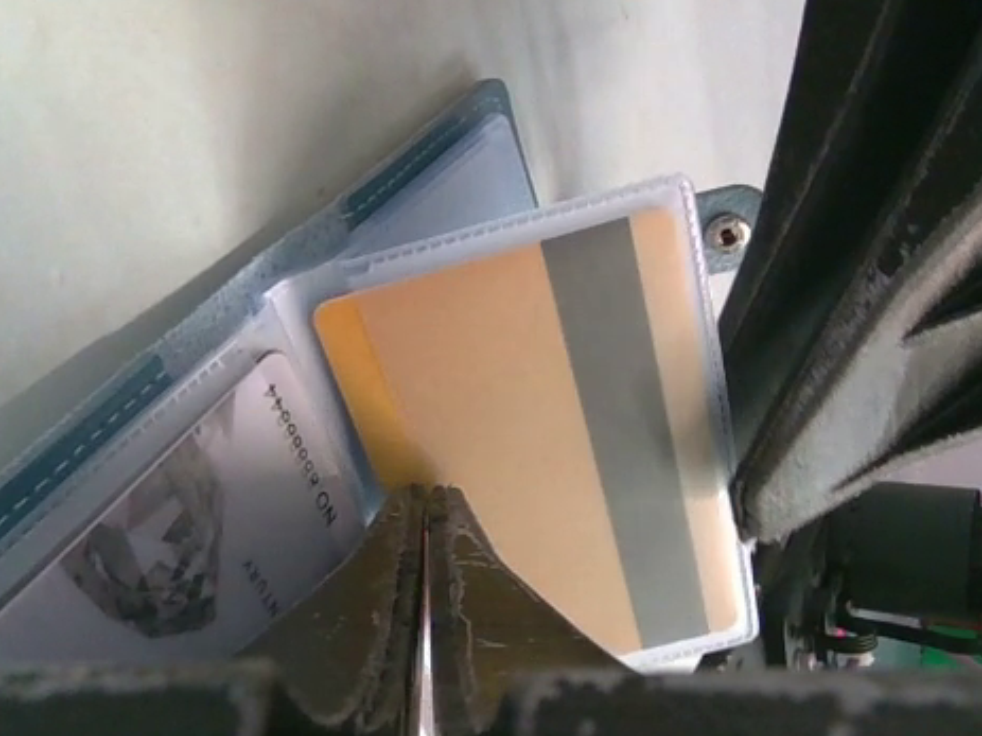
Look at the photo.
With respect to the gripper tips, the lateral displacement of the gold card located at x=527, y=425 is 15 millimetres right.
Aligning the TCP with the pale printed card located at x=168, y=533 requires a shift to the left.
